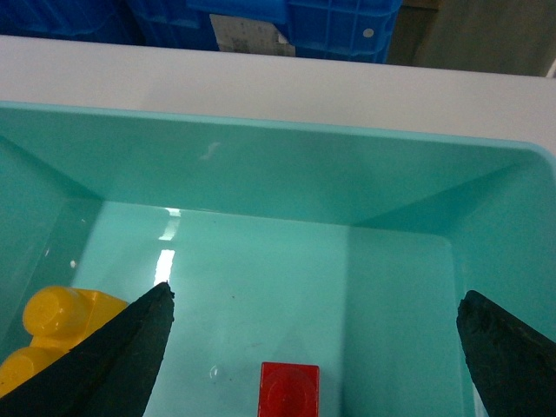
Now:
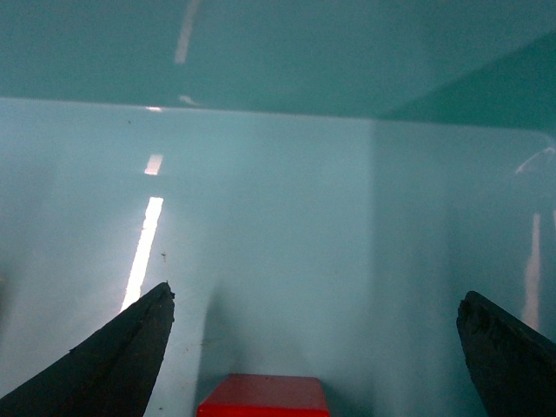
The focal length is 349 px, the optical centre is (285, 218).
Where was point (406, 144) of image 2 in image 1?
[370, 241]
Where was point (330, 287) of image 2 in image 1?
[327, 319]
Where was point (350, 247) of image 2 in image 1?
[338, 297]
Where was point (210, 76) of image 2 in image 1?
[266, 204]
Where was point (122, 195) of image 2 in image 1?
[213, 264]
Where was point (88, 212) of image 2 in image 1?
[194, 273]
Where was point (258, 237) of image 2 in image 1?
[288, 290]
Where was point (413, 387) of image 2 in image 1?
[371, 375]
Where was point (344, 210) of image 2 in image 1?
[336, 277]
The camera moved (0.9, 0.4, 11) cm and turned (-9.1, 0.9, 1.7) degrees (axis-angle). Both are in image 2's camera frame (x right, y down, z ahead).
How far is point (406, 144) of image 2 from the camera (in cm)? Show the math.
Same point in image 1: (370, 241)
Lens distortion: small
Without the rotation = (370, 241) rotated by (9.1, -0.9, -1.7) degrees = (364, 183)
Parallax in x = 364 - 406 = -42 px
Pixels from centre = 364 - 285 = 79 px
Depth = (focal length * move right - pixels from centre * move ahead) / parallax = (349 * 0.9 - 79 * 11) / (-42) = (314.1 - 869) / (-42) = -554.9 / (-42) = 13.2 cm
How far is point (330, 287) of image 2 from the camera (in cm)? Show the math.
Same point in image 1: (327, 319)
Lens distortion: small
Without the rotation = (327, 319) rotated by (9.1, -0.9, -1.7) degrees = (322, 260)
Parallax in y = 260 - 287 = -27 px
Pixels from centre = 260 - 218 = 42 px
Depth = (focal length * move down - pixels from centre * move ahead) / parallax = (349 * 0.4 - 42 * 11) / (-27) = (139.6 - 462) / (-27) = -322.4 / (-27) = 11.9 cm
